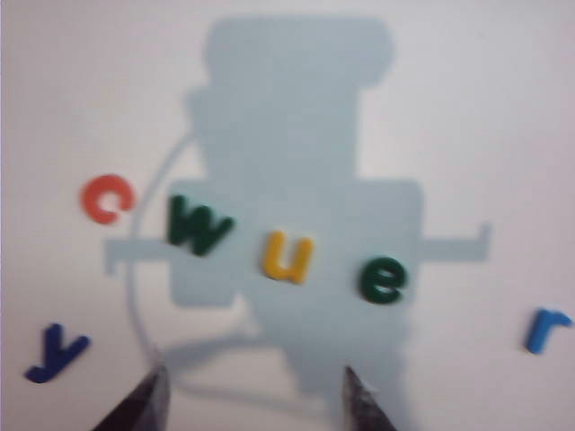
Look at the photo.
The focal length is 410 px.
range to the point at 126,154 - 198 mm.
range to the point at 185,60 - 192 mm.
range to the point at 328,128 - 196 mm.
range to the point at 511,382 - 217 mm.
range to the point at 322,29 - 190 mm.
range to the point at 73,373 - 215 mm.
